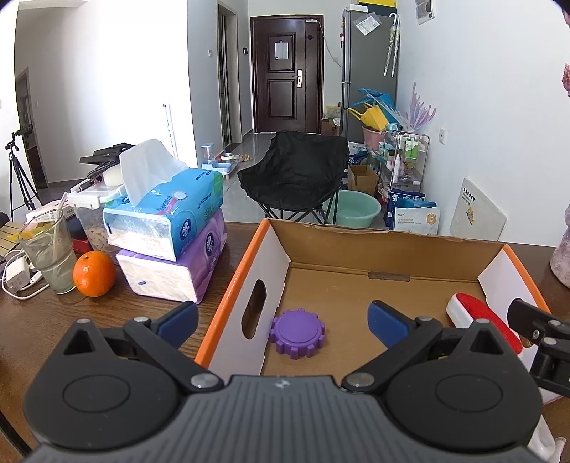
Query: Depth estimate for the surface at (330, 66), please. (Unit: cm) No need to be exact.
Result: 348
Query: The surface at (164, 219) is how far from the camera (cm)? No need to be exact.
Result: 23
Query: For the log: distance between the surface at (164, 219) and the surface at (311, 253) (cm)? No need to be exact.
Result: 18
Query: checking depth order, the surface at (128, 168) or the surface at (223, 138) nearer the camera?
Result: surface at (128, 168)
